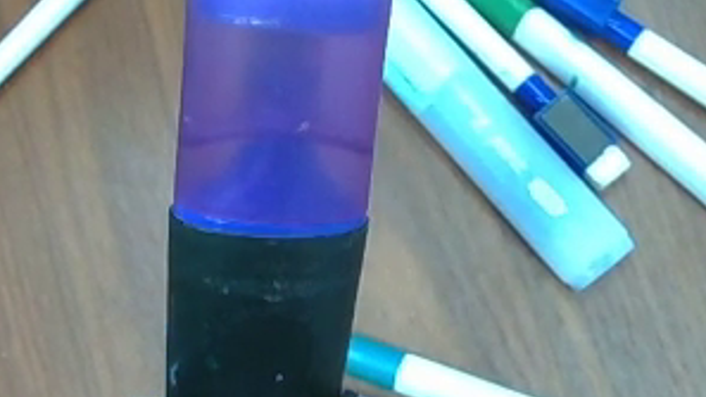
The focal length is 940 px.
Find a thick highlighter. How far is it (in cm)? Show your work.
Pixel: (253, 391)
Endpoints: (167, 292), (352, 307)
Size in the image = sqrt((352 - 167)^2 + (307 - 292)^2) = 186 px
True size: about 2.6 cm
Distance from the camera = focal length * true size / size in the image = 940 * 2.6 / 186 = 13.1 cm
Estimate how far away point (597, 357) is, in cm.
28.2
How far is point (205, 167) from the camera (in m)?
0.118
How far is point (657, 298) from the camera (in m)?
0.280
